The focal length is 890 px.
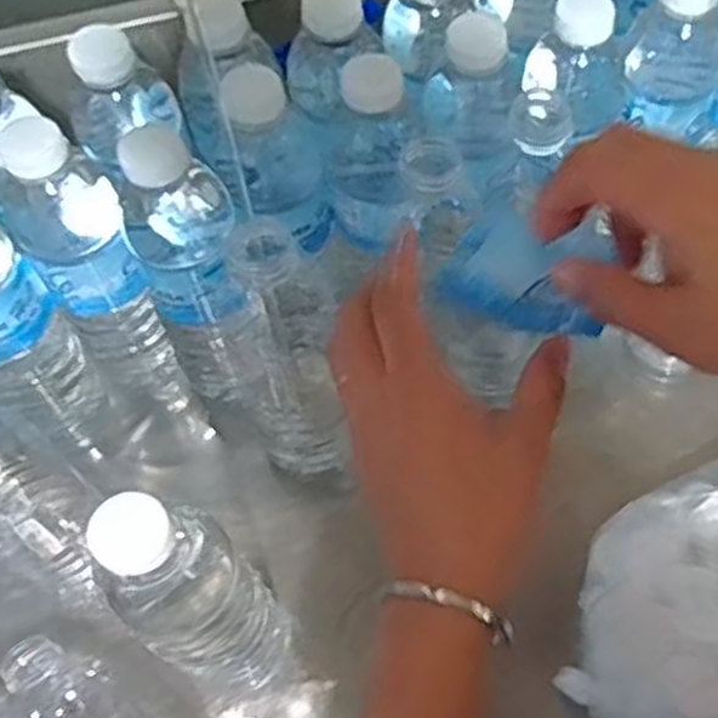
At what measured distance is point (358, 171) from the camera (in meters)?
0.523

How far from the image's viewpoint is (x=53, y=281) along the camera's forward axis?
0.508 metres

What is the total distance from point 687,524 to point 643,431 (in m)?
0.082

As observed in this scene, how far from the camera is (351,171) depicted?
52.3cm

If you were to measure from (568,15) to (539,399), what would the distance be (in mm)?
235

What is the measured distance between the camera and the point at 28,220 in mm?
499

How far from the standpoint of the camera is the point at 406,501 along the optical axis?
335mm

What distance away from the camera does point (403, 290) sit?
0.359 meters

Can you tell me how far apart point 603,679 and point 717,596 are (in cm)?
7.7

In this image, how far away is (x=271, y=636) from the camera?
0.525m

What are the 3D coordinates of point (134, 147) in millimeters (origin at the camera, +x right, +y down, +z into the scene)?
(-106, -100, 451)

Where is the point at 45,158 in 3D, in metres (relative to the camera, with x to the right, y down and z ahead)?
(-0.149, -0.095, 0.459)

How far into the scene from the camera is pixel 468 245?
35.3cm

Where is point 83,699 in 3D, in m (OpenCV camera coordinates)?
(-0.152, 0.190, 0.497)

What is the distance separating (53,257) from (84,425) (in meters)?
0.140

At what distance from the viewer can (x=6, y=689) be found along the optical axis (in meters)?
0.504
